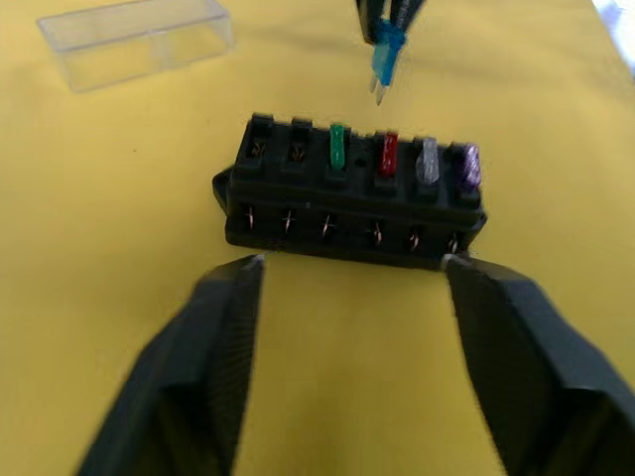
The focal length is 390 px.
Question: What depth would a depth sensor at the camera report for the fuse box?
Answer: about 13.6 centimetres

Question: In this image, is the fuse box narrower than 2 centimetres? Answer yes or no.
Answer: no

Question: What distance is the blue fuse from the camera at?
Answer: about 11.1 centimetres

Question: From the image, estimate how long the fuse box really is.
Answer: about 10.5 centimetres

